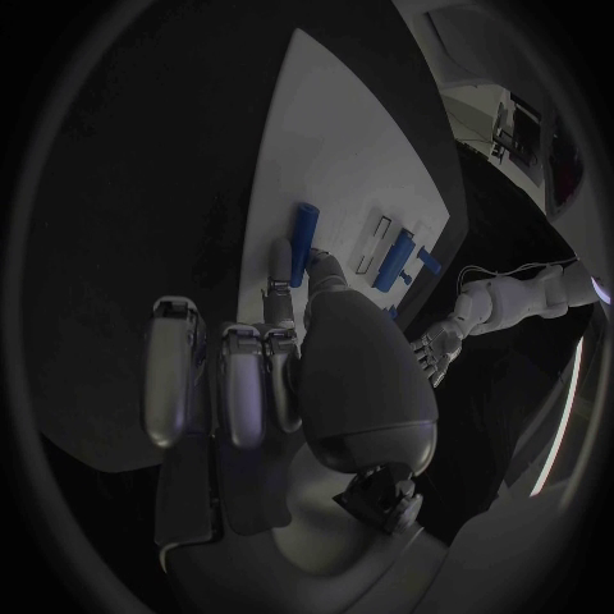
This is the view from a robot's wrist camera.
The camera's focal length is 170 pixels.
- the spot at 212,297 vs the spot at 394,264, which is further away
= spot at 394,264
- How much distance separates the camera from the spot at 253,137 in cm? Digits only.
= 7.4
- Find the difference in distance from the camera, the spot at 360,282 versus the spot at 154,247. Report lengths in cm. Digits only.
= 13.5
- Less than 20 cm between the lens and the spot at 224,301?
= Yep.
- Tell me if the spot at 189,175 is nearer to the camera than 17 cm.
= Yep.
